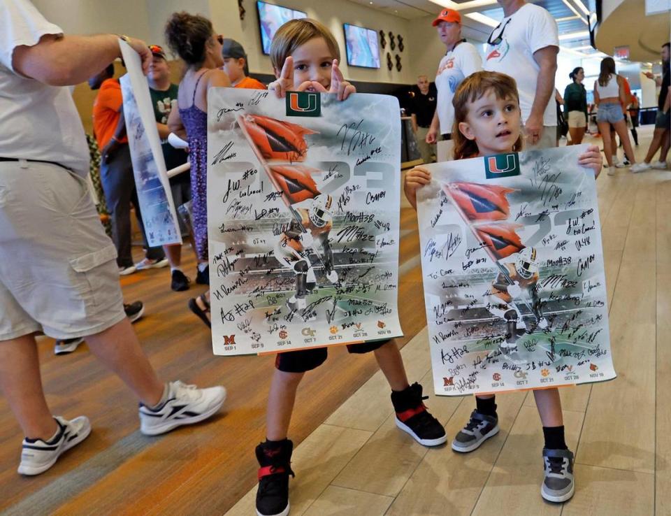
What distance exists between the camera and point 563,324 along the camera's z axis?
124 centimetres

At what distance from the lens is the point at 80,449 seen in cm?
171

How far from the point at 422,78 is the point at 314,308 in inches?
351

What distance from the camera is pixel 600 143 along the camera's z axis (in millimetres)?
12359

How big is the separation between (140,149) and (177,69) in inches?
185

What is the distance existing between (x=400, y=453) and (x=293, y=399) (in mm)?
342

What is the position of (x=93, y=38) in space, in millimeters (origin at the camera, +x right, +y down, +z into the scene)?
(-593, -538, 1385)

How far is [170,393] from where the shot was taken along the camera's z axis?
174cm

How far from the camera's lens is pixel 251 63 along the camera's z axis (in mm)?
7777

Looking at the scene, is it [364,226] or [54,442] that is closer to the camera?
[364,226]

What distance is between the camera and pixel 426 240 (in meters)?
1.23

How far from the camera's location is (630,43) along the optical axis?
13.0 metres

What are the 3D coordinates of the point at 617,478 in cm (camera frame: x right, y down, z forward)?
(63, 49, 126)

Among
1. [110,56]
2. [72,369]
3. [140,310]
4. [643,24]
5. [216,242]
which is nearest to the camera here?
[216,242]

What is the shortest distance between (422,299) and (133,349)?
5.03 ft

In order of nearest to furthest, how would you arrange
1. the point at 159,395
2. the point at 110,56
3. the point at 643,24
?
the point at 110,56, the point at 159,395, the point at 643,24

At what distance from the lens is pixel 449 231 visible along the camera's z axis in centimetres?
122

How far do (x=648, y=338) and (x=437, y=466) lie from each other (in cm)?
105

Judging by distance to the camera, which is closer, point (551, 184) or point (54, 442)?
point (551, 184)

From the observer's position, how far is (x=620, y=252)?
10.1ft

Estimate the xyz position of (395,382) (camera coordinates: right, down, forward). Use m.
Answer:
(0.16, 0.33, 1.52)

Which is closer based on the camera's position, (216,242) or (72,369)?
(216,242)

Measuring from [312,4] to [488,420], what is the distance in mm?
9175
